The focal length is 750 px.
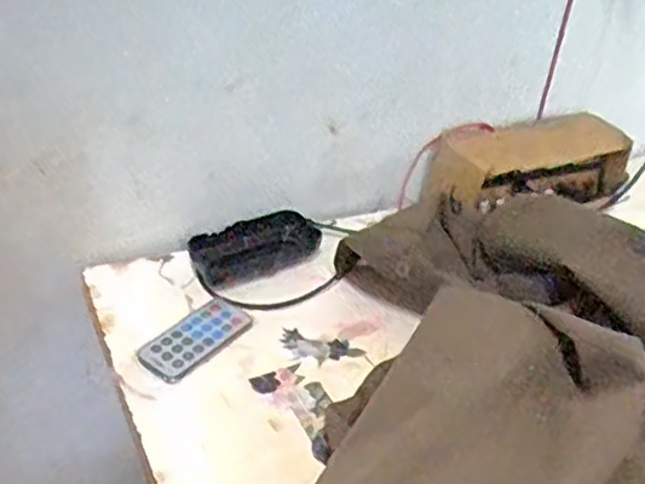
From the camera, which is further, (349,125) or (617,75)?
(617,75)

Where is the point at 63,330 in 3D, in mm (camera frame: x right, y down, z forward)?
(-224, 77, 647)

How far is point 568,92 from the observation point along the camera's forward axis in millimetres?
717

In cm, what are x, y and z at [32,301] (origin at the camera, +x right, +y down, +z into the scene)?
(-23.4, 4.8, 60.2)

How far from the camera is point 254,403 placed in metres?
0.49

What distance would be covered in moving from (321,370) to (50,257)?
233 mm

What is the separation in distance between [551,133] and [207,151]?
30.6 cm

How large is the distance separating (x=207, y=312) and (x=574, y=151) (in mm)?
361

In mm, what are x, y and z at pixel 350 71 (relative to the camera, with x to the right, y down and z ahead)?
(23, -139, 614)

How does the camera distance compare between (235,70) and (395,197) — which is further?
(395,197)

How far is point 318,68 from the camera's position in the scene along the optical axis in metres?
0.60

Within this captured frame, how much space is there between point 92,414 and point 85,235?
230mm

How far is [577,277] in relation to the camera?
20.31 inches

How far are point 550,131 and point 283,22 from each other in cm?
26.7

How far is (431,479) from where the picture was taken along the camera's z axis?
333 millimetres

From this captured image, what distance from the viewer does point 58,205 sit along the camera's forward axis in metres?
0.54

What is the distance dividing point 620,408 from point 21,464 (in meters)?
0.56

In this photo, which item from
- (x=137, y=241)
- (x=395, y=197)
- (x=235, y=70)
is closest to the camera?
(x=235, y=70)

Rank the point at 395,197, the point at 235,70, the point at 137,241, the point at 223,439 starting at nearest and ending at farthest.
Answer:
the point at 223,439 < the point at 235,70 < the point at 137,241 < the point at 395,197

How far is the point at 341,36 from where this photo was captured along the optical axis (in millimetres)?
594

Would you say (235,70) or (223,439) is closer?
(223,439)

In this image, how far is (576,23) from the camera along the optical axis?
68.0 cm

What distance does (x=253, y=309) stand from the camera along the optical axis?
56.5 centimetres
